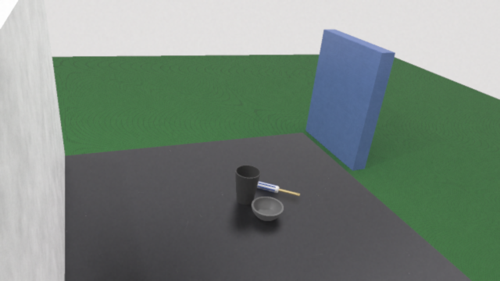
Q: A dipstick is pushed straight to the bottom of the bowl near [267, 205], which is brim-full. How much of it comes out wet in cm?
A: 2.7
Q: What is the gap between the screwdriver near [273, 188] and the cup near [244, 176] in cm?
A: 4.2
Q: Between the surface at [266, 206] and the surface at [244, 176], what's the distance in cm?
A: 10.9
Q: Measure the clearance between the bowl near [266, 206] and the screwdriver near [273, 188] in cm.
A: 6.9
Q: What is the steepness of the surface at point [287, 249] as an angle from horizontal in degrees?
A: 0
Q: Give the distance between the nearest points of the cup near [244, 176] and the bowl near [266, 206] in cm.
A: 1.6
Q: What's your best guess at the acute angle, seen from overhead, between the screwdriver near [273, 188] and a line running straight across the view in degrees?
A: 17
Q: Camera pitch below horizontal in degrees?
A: 27
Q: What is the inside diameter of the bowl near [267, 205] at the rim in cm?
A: 7.9
